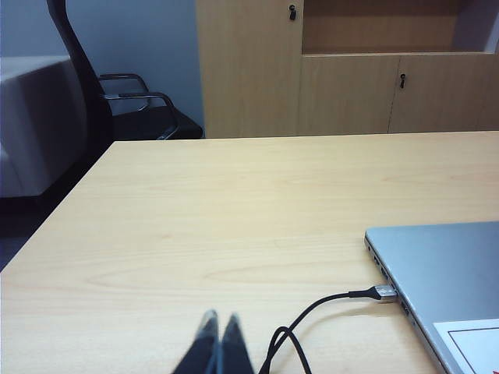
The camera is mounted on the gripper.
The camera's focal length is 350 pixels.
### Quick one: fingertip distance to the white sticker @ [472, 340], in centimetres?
24.2cm

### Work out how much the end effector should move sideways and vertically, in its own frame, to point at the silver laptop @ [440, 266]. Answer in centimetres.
17.8cm right, then 14.3cm down

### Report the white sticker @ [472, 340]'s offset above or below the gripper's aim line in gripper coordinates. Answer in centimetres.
14.1cm down

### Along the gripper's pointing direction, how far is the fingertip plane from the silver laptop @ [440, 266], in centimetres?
18.9cm

